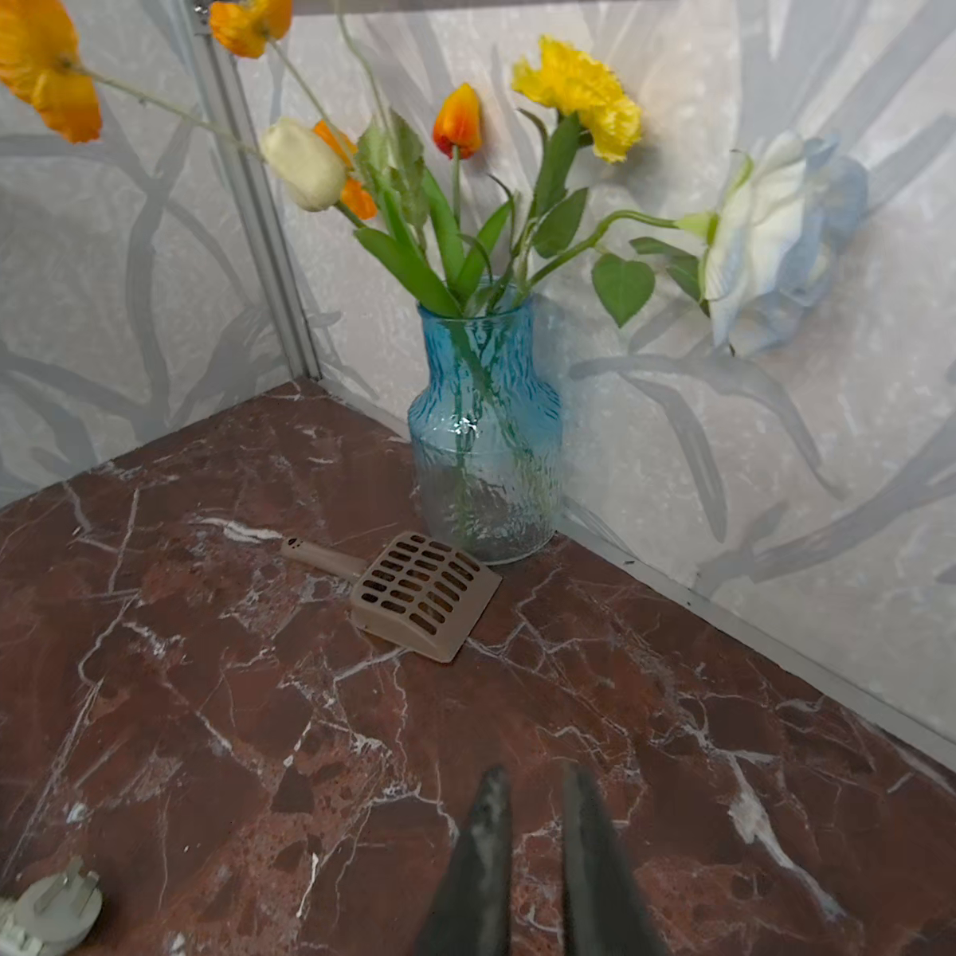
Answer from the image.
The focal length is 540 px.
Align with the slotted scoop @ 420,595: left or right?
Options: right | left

left

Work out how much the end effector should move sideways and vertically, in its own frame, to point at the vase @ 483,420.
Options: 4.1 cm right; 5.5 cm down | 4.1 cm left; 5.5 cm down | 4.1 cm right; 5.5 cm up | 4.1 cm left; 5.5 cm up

4.1 cm left; 5.5 cm down

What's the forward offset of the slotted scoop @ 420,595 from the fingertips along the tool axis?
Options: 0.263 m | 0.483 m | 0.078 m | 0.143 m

0.263 m

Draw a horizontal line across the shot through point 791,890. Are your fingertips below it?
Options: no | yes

no

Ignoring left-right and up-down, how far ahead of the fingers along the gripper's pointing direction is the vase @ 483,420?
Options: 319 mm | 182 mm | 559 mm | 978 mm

319 mm

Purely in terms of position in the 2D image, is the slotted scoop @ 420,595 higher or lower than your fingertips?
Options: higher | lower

higher

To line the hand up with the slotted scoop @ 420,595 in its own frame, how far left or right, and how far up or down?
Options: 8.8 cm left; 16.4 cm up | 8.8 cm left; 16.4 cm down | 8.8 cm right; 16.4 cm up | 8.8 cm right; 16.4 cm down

8.8 cm left; 16.4 cm down

